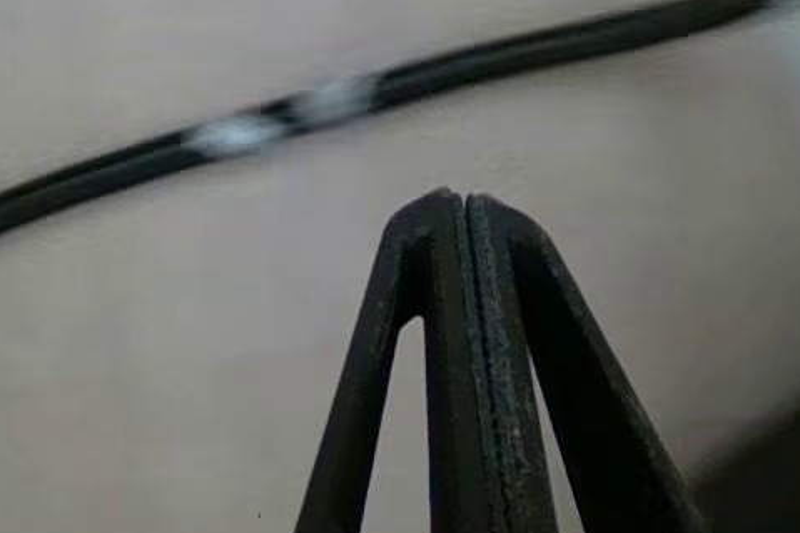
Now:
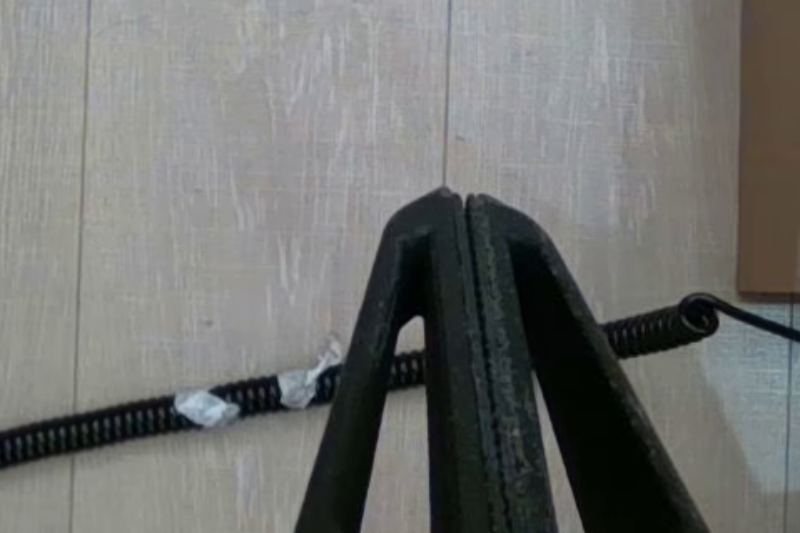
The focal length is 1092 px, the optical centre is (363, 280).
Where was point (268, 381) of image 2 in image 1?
[307, 96]
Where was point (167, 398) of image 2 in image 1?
[203, 122]
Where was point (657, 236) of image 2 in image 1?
out of view
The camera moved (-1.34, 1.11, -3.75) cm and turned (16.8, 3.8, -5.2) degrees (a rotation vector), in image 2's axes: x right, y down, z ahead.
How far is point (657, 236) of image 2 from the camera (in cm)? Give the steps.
In image 1: out of view, so can't triangulate
Depth ≈ 62.7 cm
